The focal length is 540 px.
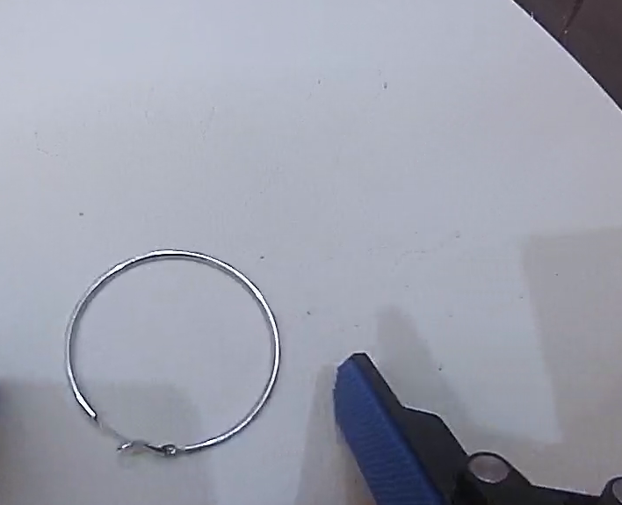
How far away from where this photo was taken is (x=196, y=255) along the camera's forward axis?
0.137m

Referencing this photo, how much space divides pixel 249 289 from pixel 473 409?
67 mm

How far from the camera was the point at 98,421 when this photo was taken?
11.1 cm

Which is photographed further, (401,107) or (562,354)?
(401,107)

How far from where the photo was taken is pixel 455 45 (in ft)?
0.665

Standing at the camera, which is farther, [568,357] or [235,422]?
[568,357]

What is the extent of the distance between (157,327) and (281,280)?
34 millimetres

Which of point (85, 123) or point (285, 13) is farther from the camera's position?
point (285, 13)

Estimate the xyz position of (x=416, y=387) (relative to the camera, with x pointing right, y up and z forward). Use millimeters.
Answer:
(28, -34, 133)

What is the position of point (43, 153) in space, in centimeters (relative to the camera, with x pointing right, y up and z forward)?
(-7.7, 2.9, 14.1)

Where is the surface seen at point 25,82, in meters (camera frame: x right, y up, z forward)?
(-0.091, 0.056, 0.152)

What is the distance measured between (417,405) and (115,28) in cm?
15.7

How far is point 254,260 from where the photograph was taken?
0.460 feet

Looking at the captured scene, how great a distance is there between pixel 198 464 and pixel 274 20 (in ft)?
0.504

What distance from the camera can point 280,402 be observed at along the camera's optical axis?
0.407 feet

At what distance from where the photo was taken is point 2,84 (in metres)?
0.150

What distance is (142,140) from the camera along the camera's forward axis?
0.151 metres

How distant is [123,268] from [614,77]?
591mm

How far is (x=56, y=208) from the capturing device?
134 millimetres

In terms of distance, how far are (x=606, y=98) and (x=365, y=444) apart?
19.2 cm

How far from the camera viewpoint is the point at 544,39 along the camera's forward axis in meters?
0.221

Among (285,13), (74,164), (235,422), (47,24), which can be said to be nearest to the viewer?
(235,422)

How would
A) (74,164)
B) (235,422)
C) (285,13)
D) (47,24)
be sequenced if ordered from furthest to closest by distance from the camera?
(285,13), (47,24), (74,164), (235,422)
